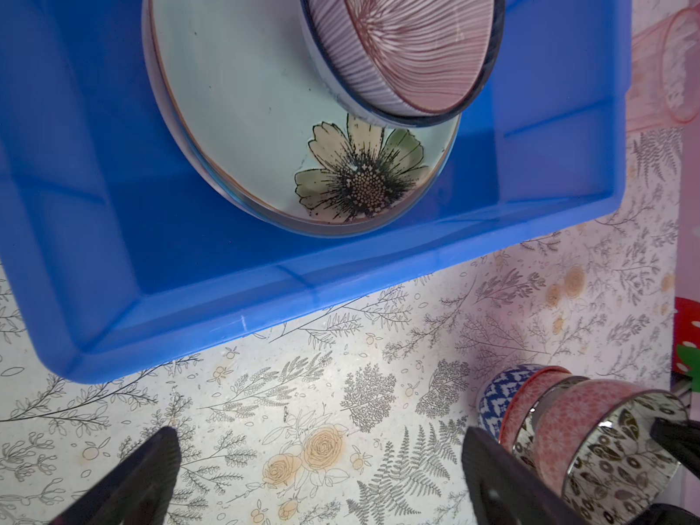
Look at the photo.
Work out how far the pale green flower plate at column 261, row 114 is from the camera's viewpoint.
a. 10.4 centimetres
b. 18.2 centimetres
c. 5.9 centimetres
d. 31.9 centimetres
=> b
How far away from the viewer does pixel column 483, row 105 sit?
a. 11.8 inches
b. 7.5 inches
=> a
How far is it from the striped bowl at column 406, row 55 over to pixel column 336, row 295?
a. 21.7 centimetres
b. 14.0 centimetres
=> b
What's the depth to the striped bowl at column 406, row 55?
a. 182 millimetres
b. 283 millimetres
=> a
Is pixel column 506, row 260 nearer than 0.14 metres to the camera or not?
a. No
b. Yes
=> a
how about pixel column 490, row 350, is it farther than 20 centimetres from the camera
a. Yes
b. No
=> a
